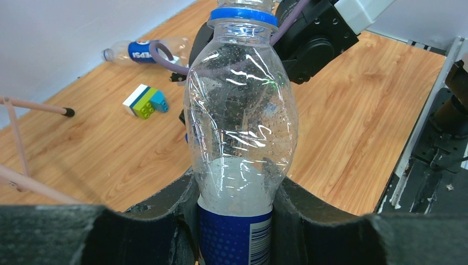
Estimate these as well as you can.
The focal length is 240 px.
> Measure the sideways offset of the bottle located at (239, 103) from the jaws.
right: 0.2 centimetres
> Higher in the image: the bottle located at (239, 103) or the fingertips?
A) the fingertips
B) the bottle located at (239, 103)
B) the bottle located at (239, 103)
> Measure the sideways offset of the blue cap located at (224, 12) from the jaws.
left: 0.4 centimetres
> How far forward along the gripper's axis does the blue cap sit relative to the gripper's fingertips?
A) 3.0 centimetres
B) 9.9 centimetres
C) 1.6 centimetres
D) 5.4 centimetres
C) 1.6 centimetres
